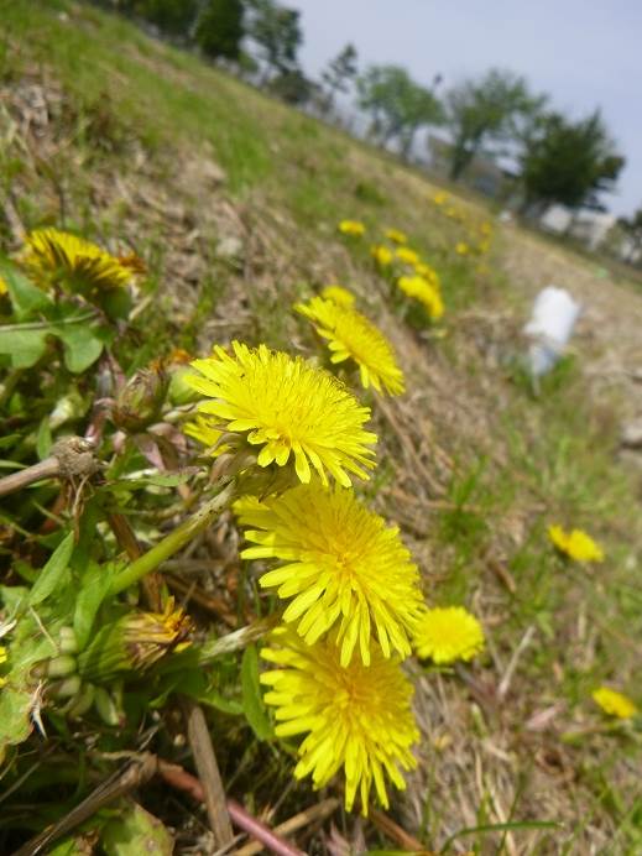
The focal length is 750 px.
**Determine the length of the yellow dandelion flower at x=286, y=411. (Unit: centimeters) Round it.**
4

